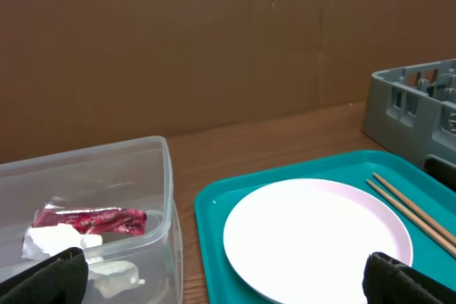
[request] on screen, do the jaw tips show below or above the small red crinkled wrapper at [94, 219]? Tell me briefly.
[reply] In the image, the jaw tips are below the small red crinkled wrapper at [94, 219].
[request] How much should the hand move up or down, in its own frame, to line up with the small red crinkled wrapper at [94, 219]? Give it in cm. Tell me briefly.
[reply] Move the gripper 12.9 cm down.
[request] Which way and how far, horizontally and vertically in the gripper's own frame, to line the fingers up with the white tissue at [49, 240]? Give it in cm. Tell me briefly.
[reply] It's 17.6 cm left and 12.4 cm down.
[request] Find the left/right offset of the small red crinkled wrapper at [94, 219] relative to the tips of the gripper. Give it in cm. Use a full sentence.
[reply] Measured left/right from the fingertips, the small red crinkled wrapper at [94, 219] sits 14.8 cm left.
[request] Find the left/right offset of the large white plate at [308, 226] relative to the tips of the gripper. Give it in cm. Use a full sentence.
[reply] Measured left/right from the fingertips, the large white plate at [308, 226] sits 9.4 cm right.
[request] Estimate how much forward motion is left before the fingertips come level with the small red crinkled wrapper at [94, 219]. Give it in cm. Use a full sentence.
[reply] The forward distance from the fingertips along the gripper's pointing direction to the small red crinkled wrapper at [94, 219] is 19.1 cm.
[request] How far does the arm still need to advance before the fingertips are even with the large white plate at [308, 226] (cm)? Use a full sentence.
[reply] The large white plate at [308, 226] lies ahead of the gripper tips, along the gripper axis, by 19.4 cm.
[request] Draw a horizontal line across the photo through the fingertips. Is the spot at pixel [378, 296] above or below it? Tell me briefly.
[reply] The spot at pixel [378, 296] appears below the fingertips in the photo.
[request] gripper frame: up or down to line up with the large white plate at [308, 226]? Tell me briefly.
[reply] It's down in the gripper's frame.
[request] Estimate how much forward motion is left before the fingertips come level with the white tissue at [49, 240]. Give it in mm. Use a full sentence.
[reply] For the fingertips to be even with the white tissue at [49, 240], the arm must advance 151 mm.
